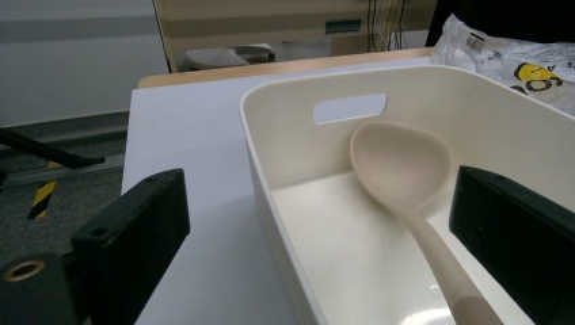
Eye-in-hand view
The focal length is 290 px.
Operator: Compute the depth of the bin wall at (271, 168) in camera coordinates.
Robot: Close to 249 mm.
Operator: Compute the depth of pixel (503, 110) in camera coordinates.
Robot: Close to 221 mm.
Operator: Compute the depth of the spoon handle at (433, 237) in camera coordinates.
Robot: Close to 163 mm.
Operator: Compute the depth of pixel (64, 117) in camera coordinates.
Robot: Close to 1305 mm.
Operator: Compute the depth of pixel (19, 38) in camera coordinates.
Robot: Close to 1085 mm.
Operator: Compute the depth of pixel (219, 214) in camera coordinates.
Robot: Close to 240 mm.
